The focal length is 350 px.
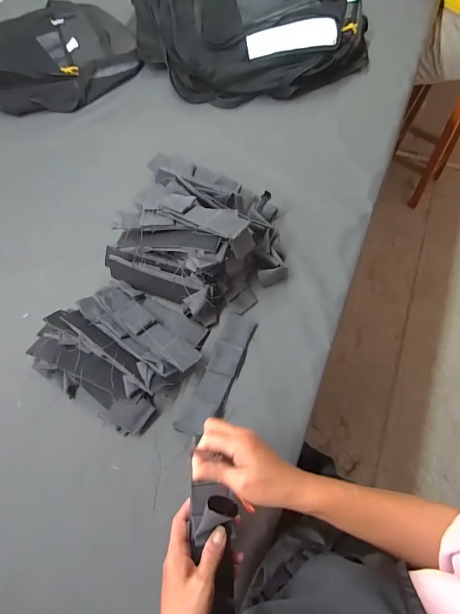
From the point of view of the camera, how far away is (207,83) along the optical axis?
84.6cm

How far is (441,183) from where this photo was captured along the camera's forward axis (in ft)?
5.923

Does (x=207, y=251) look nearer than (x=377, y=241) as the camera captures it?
Yes

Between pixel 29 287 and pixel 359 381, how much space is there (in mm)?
1143

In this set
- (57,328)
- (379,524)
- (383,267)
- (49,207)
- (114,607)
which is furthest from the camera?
(383,267)

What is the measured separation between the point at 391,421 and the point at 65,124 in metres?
1.341

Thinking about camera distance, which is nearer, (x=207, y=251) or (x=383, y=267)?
(x=207, y=251)

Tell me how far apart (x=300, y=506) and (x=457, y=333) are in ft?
4.397

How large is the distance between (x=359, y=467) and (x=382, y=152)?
1.014 m

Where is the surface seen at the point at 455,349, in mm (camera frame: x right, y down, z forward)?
(864, 164, 1352)

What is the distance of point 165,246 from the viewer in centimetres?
53.7

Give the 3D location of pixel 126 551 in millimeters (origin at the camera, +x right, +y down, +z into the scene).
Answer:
(-137, 324, 467)

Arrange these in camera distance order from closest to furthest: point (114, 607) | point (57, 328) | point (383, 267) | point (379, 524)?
point (379, 524), point (114, 607), point (57, 328), point (383, 267)

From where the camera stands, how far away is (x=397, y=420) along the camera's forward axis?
127.2 cm

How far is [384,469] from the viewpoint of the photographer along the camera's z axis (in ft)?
4.030

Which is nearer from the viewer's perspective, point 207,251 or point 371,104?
point 207,251

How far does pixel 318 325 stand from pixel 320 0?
868 mm

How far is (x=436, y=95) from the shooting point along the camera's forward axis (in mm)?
2068

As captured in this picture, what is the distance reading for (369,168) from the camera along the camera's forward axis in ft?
2.434

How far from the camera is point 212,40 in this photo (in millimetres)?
822

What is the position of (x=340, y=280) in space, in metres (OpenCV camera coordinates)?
(0.189, -0.045, 0.605)

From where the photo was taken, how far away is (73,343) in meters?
0.549

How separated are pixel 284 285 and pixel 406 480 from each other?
1011 millimetres
